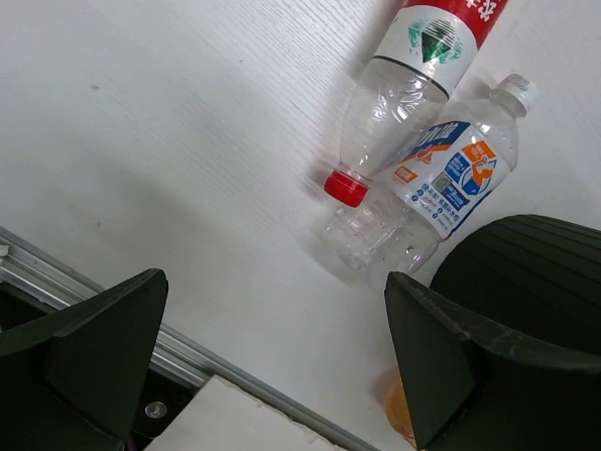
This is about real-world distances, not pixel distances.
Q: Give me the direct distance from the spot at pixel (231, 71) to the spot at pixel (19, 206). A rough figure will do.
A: The distance separating the spot at pixel (231, 71) and the spot at pixel (19, 206) is roughly 197 mm.
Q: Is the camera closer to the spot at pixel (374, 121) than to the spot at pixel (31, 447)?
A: nope
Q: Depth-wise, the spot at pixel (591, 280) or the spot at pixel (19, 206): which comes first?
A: Between the spot at pixel (19, 206) and the spot at pixel (591, 280), the nearer to the camera turns out to be the spot at pixel (591, 280).
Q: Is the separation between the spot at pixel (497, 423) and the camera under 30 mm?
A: nope
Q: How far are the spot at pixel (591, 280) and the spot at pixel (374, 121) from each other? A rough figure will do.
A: Between the spot at pixel (591, 280) and the spot at pixel (374, 121), the distance is 179 mm.
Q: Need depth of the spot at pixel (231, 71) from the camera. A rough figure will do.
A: The z-distance from the camera to the spot at pixel (231, 71) is 300 mm.
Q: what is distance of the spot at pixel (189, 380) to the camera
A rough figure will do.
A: Looking through the camera, the spot at pixel (189, 380) is about 376 mm away.
